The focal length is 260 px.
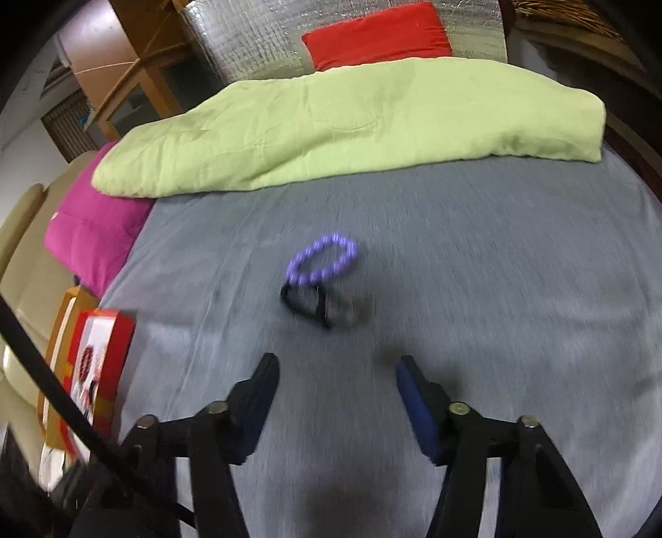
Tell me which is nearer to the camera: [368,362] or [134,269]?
[368,362]

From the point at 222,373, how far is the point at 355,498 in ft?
0.45

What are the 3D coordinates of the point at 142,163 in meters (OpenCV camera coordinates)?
(-0.321, -0.214, 0.293)

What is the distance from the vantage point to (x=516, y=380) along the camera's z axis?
0.387 feet

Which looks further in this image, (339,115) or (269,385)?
(339,115)

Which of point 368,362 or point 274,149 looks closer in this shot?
point 368,362

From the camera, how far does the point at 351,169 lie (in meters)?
0.27

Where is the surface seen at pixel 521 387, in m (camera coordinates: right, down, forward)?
(0.112, 0.057, 0.115)

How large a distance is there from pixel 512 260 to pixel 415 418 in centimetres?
14.7

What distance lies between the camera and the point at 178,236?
0.33 m

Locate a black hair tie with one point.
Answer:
(308,305)

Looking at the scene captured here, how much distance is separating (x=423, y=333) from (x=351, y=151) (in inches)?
8.79

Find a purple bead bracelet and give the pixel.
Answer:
(323, 260)

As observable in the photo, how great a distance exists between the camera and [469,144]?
217 millimetres

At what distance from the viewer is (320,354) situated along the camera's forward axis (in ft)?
0.55

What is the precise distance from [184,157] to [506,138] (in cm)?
42.0

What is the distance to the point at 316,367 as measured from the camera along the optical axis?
16.4cm

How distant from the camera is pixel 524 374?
0.12m

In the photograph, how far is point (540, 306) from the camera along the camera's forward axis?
134 mm
